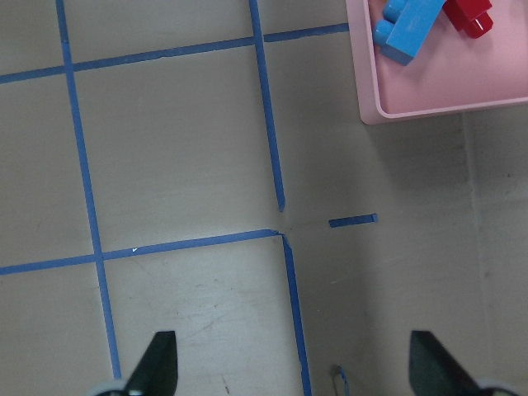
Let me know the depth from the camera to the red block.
434 mm
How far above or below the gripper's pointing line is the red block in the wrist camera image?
234 mm up
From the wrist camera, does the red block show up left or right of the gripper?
Right
